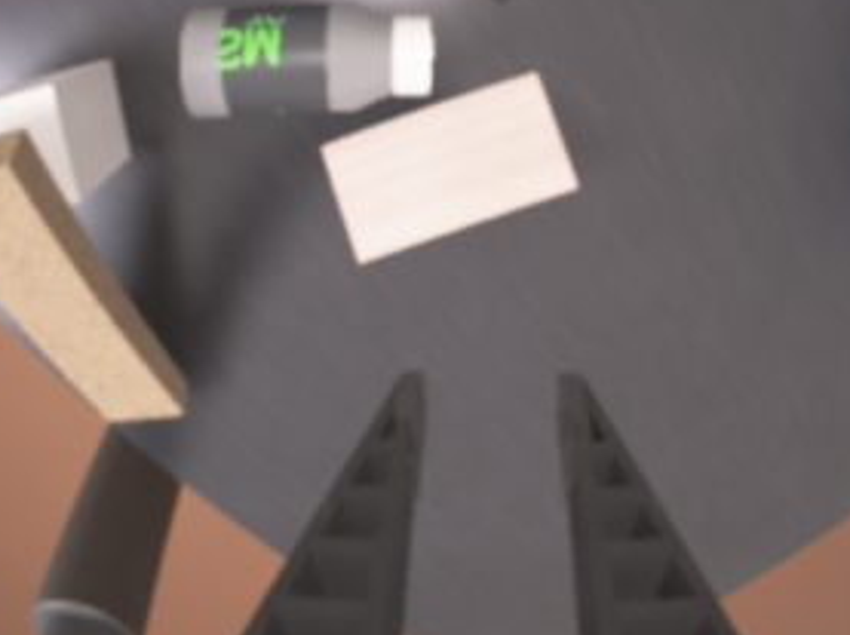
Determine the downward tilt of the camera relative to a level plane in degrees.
60
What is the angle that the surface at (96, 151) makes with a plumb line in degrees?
0
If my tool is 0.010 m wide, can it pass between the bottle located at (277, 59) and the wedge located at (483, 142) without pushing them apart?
yes
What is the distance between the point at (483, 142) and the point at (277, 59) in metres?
0.095
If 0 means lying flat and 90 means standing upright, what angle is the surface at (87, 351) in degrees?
26
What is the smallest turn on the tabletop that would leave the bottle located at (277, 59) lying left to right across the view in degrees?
0
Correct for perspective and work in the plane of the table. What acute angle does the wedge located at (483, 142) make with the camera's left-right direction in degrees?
20
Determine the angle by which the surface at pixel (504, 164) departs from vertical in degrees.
63
